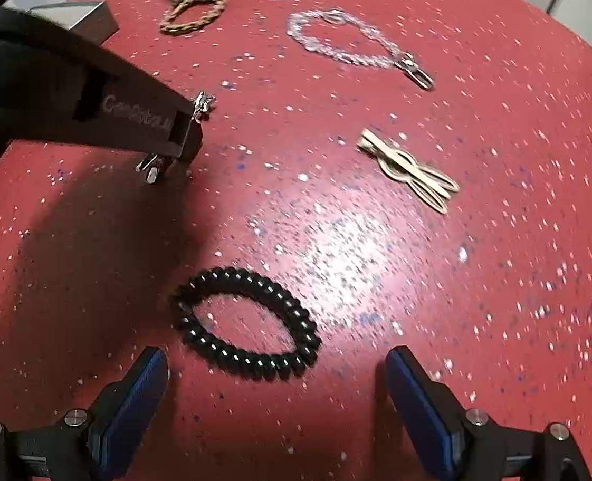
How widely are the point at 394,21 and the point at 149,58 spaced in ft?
0.653

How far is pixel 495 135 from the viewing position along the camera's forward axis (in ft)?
0.582

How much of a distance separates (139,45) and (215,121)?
5.13 inches

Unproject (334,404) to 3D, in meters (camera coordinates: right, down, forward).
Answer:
(0.018, 0.072, 0.130)

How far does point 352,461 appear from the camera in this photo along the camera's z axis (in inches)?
4.76

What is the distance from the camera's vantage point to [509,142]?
0.577 feet

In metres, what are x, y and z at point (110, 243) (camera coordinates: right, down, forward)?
(-0.101, 0.000, 0.157)

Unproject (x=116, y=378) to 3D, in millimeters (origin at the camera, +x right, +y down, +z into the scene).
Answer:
(-89, 68, 133)

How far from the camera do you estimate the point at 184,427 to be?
12.6 centimetres

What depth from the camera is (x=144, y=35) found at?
0.220 m

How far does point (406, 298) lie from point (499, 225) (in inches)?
2.89

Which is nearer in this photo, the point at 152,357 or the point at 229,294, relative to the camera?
the point at 152,357

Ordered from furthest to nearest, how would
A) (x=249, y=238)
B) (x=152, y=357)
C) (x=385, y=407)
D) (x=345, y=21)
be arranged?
(x=345, y=21) > (x=249, y=238) > (x=385, y=407) > (x=152, y=357)

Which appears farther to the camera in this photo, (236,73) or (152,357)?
(236,73)

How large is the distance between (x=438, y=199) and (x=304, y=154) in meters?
0.076

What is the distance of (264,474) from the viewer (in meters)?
0.119

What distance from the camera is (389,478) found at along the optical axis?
11.7cm

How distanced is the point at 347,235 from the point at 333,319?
0.135ft

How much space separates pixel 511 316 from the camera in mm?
141

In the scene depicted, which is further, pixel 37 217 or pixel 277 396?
pixel 37 217

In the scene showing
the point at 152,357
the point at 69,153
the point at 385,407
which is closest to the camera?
the point at 152,357

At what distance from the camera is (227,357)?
13.5cm

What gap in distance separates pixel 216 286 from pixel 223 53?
6.60 inches
